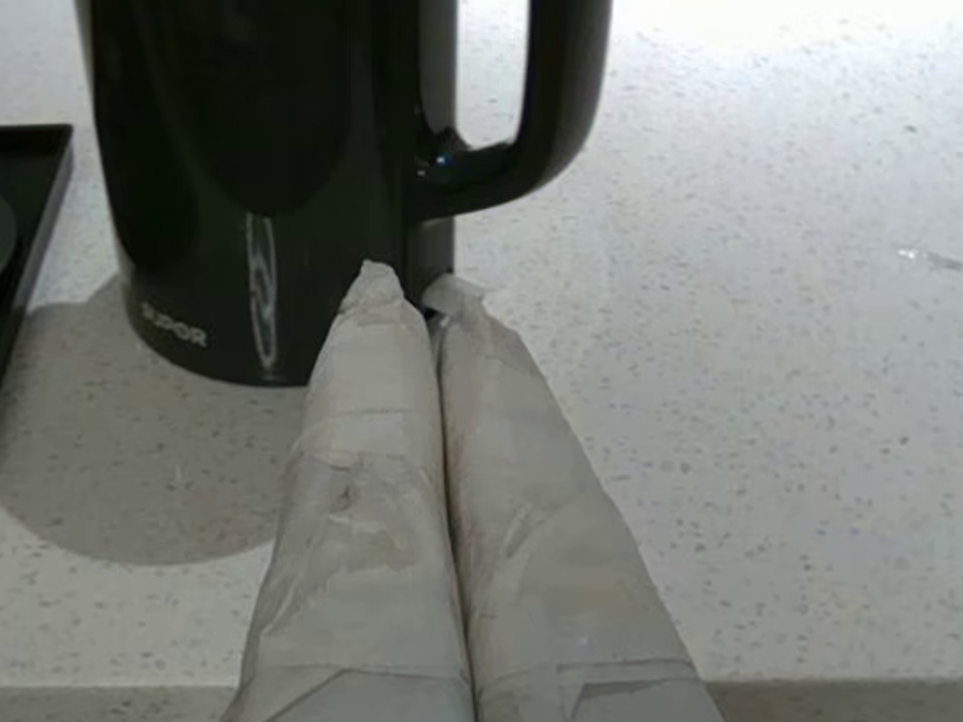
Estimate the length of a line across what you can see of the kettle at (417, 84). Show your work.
Physical size ≈ 16.5 cm
Edges: (89, 84), (602, 84)
Apparent size = 602 − 89 = 513 px
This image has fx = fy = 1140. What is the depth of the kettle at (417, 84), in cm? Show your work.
Distance from the camera = focal length × physical size / apparent size = 1140 × 16.5 / 513 = 36.7 cm
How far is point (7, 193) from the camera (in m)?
0.527
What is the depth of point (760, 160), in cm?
53.1
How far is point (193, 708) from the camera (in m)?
0.351
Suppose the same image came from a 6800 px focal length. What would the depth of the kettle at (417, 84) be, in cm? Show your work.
Distance from the camera = focal length × physical size / apparent size = 6800 × 16.5 / 513 = 218.7 cm
